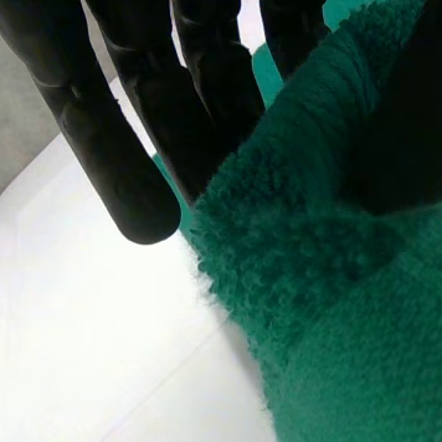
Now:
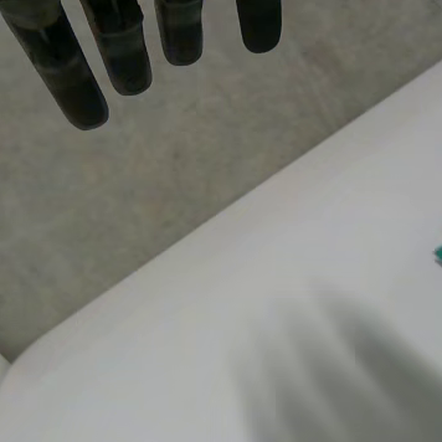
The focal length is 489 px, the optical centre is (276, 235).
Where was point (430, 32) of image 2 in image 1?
out of view
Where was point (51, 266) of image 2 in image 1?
[2, 103]
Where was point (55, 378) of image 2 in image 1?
[43, 202]
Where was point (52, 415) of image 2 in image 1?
[55, 226]
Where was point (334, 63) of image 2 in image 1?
out of view
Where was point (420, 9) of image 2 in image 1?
out of view
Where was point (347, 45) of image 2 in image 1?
out of view
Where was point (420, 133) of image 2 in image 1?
out of view
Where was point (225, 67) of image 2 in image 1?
out of view
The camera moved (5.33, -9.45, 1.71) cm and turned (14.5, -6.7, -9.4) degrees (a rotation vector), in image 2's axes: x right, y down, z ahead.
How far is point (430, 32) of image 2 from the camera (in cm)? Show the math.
Same point in image 1: out of view, so can't triangulate
Depth ≈ 69.9 cm
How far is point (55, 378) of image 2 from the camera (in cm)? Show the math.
Same point in image 1: (43, 202)
Lens distortion: small
Corrected for the turn = (43, 202) rotated by (-14.5, 6.7, 9.4) degrees = (107, 293)
Shift in y = 293 − 378 = -85 px
Pixels from centre = 293 − 235 = 58 px
Depth = (focal length × move down − pixels from centre × move ahead) ÷ shift = (489 × (-9.45) − 58 × 1.71) ÷ (-85) = (-4621.05 − 99.18) ÷ (-85) = -4720.23 ÷ (-85) = 55.5 cm
